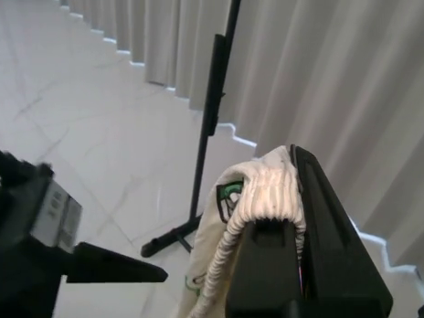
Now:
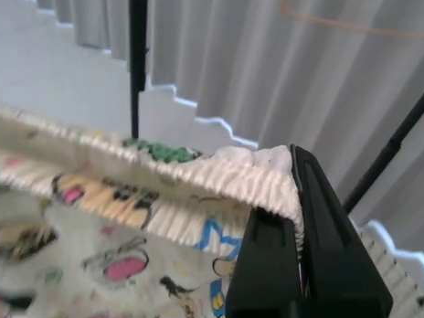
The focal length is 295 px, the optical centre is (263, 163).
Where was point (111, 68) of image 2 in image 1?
[175, 107]
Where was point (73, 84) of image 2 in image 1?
[139, 120]
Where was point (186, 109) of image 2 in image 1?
[245, 147]
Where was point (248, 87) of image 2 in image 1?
[312, 132]
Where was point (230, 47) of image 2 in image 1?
[297, 91]
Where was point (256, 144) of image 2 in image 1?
hidden
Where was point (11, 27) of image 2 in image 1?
[91, 66]
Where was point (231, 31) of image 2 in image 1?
[300, 75]
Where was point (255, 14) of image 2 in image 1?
[327, 59]
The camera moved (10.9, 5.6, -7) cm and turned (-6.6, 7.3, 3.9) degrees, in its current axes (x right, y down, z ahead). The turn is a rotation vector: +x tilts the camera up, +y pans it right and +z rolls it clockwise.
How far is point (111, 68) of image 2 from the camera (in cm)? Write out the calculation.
Same point in image 1: (175, 107)
Lens distortion: small
Corrected for the turn = (175, 107) rotated by (6.6, -7.3, -3.9) degrees = (124, 75)
Disparity in x = 124 - 111 = 13 px
Pixels from centre = 124 - 263 = -139 px
Depth = (focal length * move right - pixels from centre * move ahead) / disparity = (295 * 10.9 - (-139) * (-7)) / 13 = (3215.5 - 973) / 13 = 2242.5 / 13 = 172.5 cm
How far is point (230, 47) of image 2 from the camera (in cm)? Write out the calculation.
Same point in image 1: (297, 91)
Lens distortion: small
Corrected for the turn = (297, 91) rotated by (6.6, -7.3, -3.9) degrees = (253, 53)
Disparity in x = 253 - 230 = 23 px
Pixels from centre = 253 - 263 = -10 px
Depth = (focal length * move right - pixels from centre * move ahead) / disparity = (295 * 10.9 - (-10) * (-7)) / 23 = (3215.5 - 70) / 23 = 3145.5 / 23 = 136.8 cm
